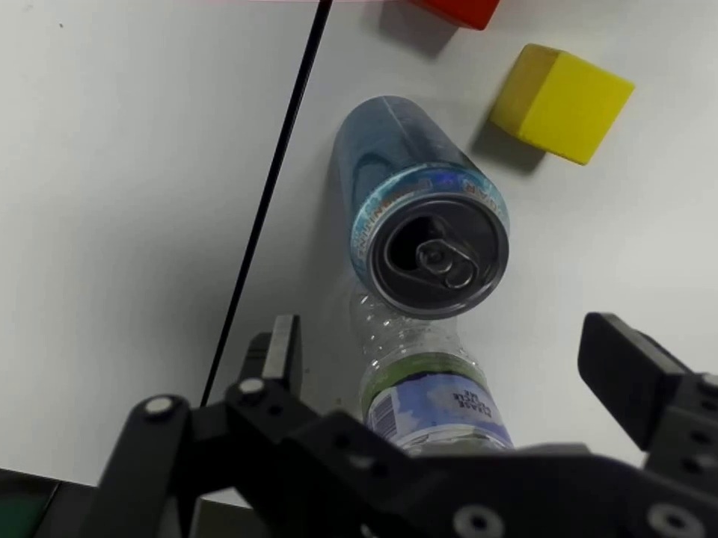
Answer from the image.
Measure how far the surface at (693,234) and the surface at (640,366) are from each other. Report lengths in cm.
31.8 cm

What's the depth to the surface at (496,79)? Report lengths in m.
0.328 m

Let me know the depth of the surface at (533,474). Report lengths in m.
0.084 m

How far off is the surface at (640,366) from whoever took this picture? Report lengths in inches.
5.3 in

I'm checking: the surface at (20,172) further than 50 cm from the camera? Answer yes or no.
no

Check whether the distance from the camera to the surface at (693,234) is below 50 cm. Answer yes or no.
yes

